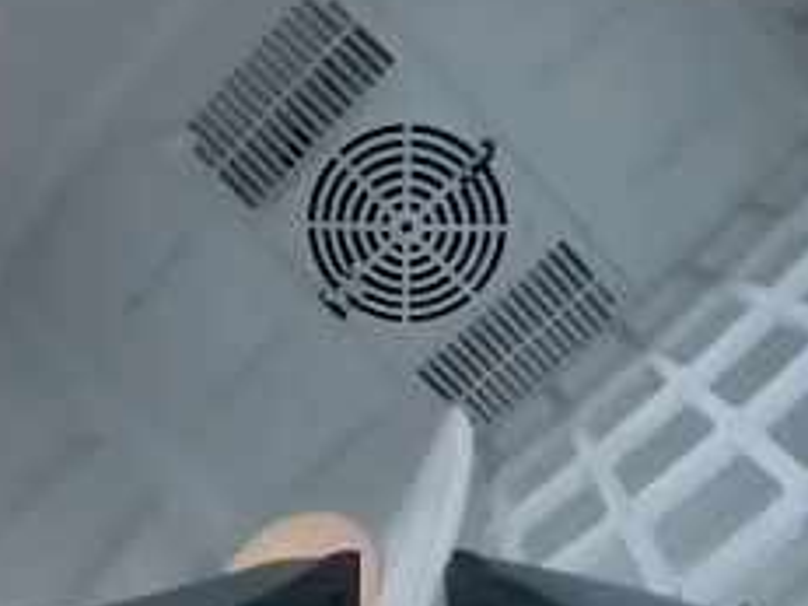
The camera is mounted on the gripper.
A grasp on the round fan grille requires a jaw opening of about 0.084m.
